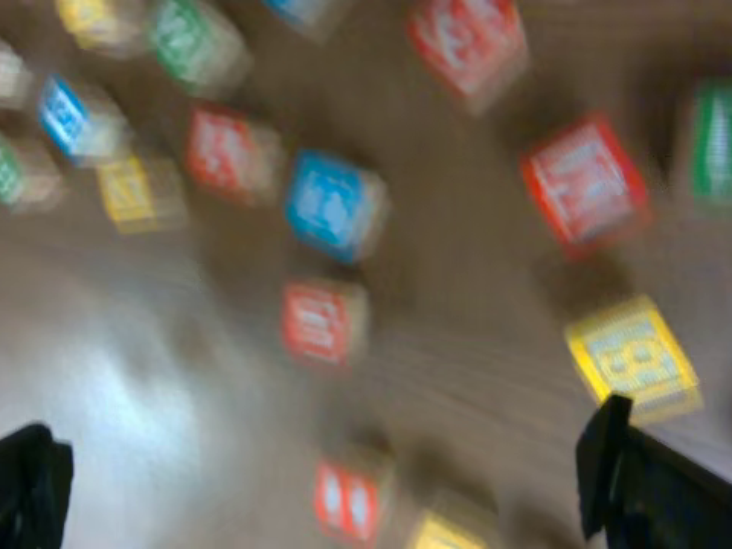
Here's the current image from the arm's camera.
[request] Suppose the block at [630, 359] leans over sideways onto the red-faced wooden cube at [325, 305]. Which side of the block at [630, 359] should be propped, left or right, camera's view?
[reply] Left.
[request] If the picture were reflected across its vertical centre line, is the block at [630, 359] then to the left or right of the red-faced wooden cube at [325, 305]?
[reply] Left.
